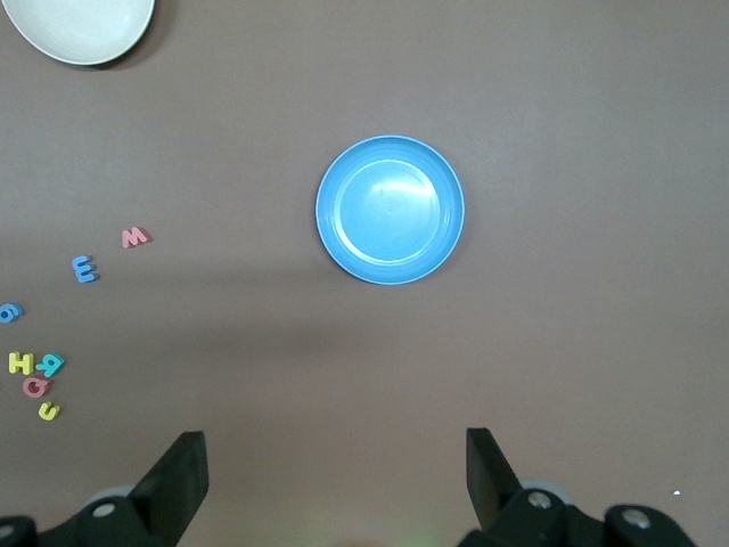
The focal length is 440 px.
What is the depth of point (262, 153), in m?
0.60
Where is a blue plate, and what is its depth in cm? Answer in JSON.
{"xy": [391, 210], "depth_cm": 60.2}
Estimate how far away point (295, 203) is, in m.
0.61
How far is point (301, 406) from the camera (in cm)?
65.5
